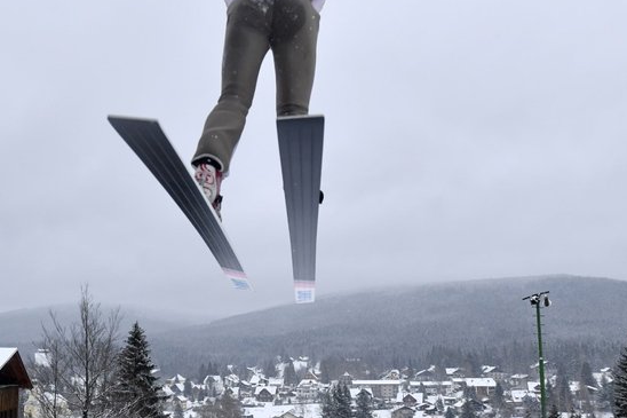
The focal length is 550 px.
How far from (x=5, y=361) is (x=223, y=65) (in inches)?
495

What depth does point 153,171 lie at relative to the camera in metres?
3.95

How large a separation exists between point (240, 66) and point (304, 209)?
1180 millimetres

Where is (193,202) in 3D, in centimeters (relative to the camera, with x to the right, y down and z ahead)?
(-90, -4, 408)

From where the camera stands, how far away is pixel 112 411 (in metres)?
14.8

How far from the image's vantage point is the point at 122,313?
16.1 metres

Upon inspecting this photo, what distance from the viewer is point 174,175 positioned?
3.90 metres

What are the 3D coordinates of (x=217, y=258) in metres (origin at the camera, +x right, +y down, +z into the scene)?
(-0.91, 0.47, 5.10)

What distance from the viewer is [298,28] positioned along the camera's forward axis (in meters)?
4.05

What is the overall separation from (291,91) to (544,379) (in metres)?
13.2

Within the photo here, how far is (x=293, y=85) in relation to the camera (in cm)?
394

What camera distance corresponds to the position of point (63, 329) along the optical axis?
49.7 feet

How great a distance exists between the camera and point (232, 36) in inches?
155

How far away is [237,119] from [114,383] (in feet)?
49.7

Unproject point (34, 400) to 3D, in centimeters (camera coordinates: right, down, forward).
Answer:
(-864, 589, 1589)

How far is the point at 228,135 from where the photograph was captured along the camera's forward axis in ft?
12.4
